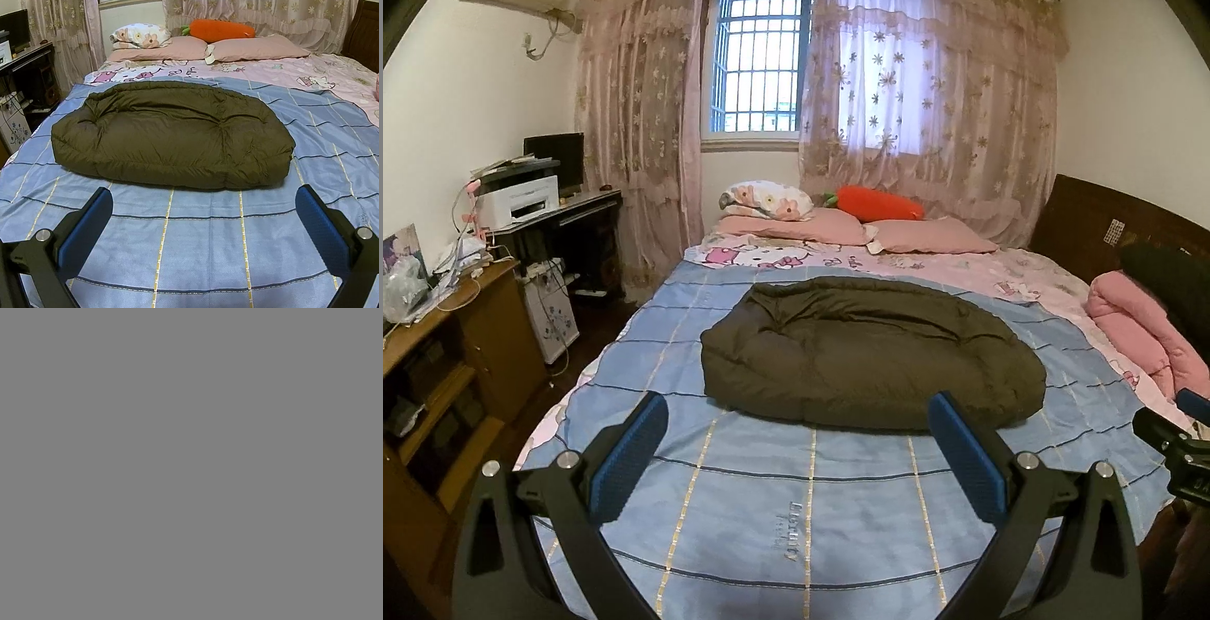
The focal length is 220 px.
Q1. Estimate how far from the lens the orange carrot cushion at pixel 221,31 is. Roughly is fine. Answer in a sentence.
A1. From the viewpoint of this photo, the orange carrot cushion at pixel 221,31 is 139 cm away.

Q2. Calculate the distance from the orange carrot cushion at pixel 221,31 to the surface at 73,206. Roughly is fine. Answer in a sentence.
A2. The estimated distance from the surface at 73,206 to the orange carrot cushion at pixel 221,31 is 146 cm.

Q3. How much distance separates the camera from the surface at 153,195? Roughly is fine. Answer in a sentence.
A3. As far as I can tell, the surface at 153,195 is 50 cm from the camera.

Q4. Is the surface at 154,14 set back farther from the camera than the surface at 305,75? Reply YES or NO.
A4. YES

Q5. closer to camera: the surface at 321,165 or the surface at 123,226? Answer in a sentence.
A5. In the comparison between the surface at 321,165 and the surface at 123,226, the closer to the camera is the surface at 123,226.

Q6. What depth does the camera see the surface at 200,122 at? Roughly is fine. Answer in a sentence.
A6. The surface at 200,122 has a depth from the camera of 50 cm.

